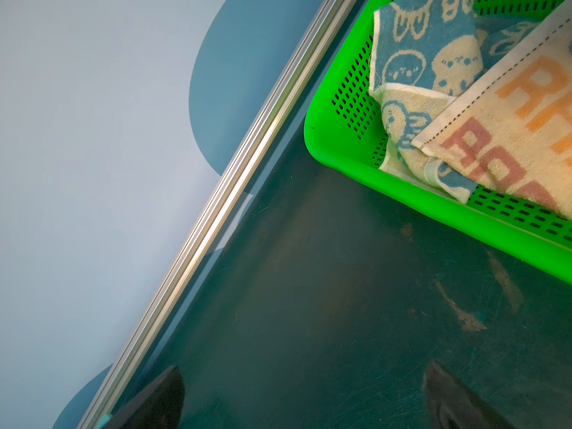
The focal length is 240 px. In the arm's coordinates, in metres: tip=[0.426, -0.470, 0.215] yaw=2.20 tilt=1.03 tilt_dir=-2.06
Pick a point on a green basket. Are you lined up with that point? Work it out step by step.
Green basket: pixel (546, 242)
Going straight down, the gripper lands at: (414, 345)
Offset right in the picture ≈ 0.103 m
Offset up in the picture ≈ 0.055 m
Picture right, in the arm's axes = (cos(yaw), sin(yaw)) = (cos(2.20), sin(2.20)) = (-0.589, 0.808)
Picture up, in the arm's axes = (-sin(yaw), cos(yaw)) = (-0.808, -0.589)
Move = offset right × picture right + offset up × picture up = 0.103 × (-0.589, 0.808) + 0.055 × (-0.808, -0.589) = (-0.105, 0.051) m
Goal = tip + move = (0.426, -0.470) + (-0.105, 0.051) = (0.321, -0.419) m
Length of the move = √((-0.105)² + 0.051²) = 0.117 m
Lined up (within 0.02 m)? 0.117 ≥ 0.02, so no
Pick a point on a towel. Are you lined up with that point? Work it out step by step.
Towel: pixel (539, 133)
Going straight down, the gripper lands at: (414, 345)
Offset right in the picture ≈ 0.136 m
Offset up in the picture ≈ 0.151 m
Picture right, in the arm's axes = (cos(yaw), sin(yaw)) = (cos(2.20), sin(2.20)) = (-0.589, 0.808)
Picture up, in the arm's axes = (-sin(yaw), cos(yaw)) = (-0.808, -0.589)
Move = offset right × picture right + offset up × picture up = 0.136 × (-0.589, 0.808) + 0.151 × (-0.808, -0.589) = (-0.202, 0.021) m
Goal = tip + move = (0.426, -0.470) + (-0.202, 0.021) = (0.224, -0.449) m
Length of the move = √((-0.202)² + 0.021²) = 0.203 m
Lined up (within 0.02 m)? 0.203 ≥ 0.02, so no
